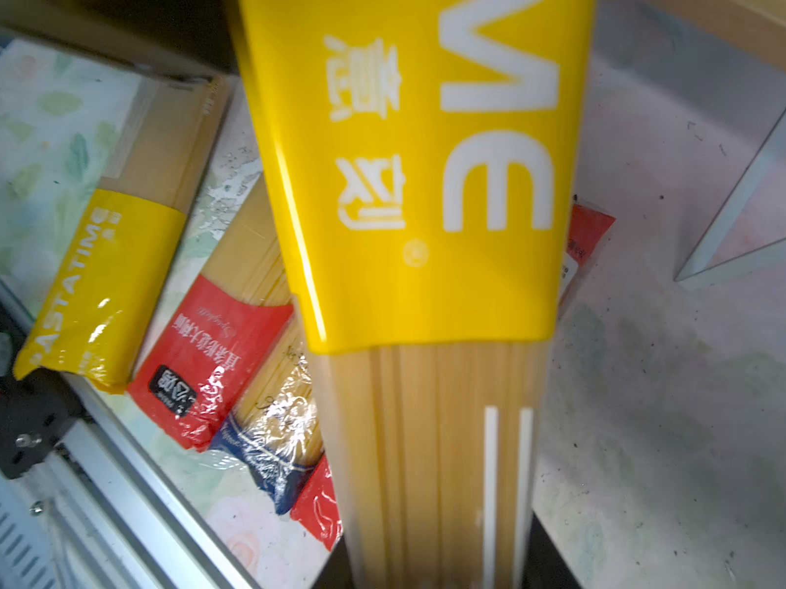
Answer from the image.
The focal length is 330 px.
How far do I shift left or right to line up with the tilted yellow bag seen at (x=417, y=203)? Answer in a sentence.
The off-center distance of the tilted yellow bag seen at (x=417, y=203) from the gripper centerline is 0.3 cm left.
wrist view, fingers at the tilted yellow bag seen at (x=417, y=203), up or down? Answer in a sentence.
In the gripper's camera frame, the direction toward the tilted yellow bag seen at (x=417, y=203) is up.
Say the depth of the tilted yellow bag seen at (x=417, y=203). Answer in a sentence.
In this image, the depth of the tilted yellow bag seen at (x=417, y=203) is roughly 5.0 cm.
